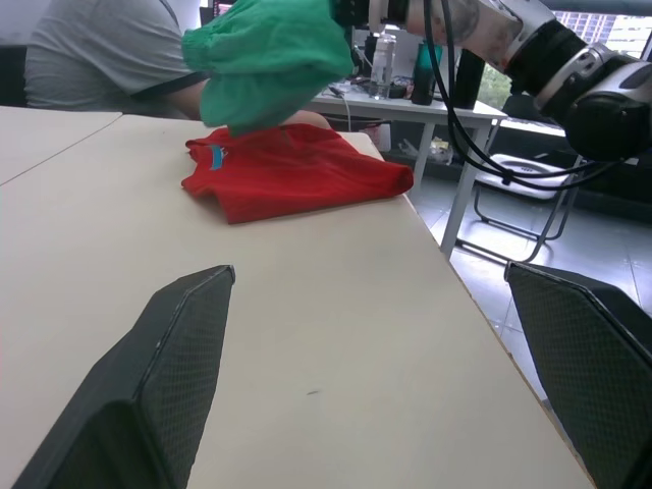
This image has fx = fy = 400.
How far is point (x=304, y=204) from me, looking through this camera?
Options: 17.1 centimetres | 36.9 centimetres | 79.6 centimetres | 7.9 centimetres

36.9 centimetres

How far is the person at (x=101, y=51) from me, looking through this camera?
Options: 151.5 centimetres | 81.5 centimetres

81.5 centimetres

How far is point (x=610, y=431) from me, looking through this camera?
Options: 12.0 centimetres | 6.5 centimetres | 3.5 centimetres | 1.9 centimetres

6.5 centimetres

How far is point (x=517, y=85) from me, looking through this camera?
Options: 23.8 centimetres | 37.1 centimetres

37.1 centimetres

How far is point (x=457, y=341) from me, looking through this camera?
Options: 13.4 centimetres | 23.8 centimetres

23.8 centimetres

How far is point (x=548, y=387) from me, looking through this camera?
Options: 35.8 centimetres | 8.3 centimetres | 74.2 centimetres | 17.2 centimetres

8.3 centimetres

